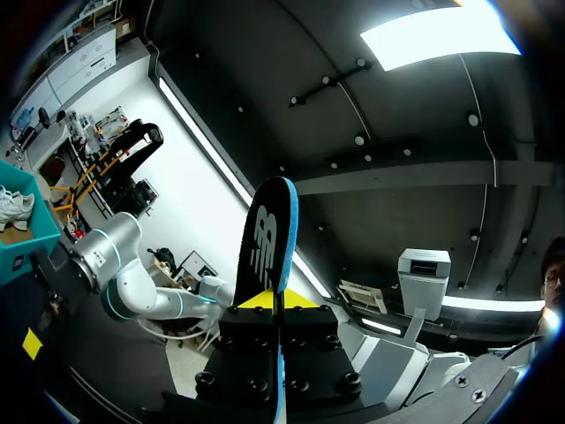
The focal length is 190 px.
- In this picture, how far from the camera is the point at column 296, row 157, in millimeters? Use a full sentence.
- From where the picture was taken, the point at column 296, row 157 is about 2963mm away.
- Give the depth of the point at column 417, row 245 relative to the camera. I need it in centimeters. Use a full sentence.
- In this image, the depth of the point at column 417, row 245 is roughly 230.8cm.
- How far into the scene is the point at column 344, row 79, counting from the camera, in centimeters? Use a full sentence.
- The distance from the camera to the point at column 344, row 79 is 159.1cm.
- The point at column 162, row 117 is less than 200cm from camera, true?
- No
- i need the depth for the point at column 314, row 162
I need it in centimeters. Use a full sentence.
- The point at column 314, row 162 lies at roughly 276.3cm from the camera.
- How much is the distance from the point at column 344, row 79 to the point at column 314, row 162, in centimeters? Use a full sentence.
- Between the point at column 344, row 79 and the point at column 314, row 162, the distance is 137.5cm.
